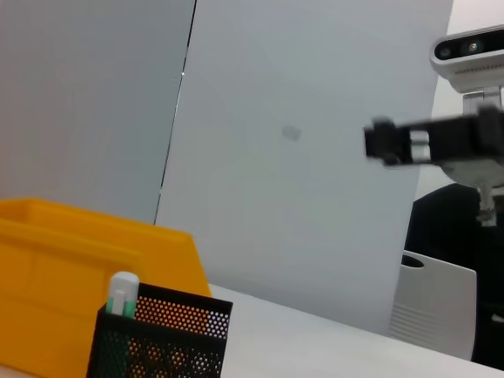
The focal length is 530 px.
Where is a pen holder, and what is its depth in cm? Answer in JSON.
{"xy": [165, 339], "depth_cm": 28.2}
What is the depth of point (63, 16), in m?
0.61
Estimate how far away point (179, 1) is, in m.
0.85
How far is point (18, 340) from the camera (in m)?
0.43
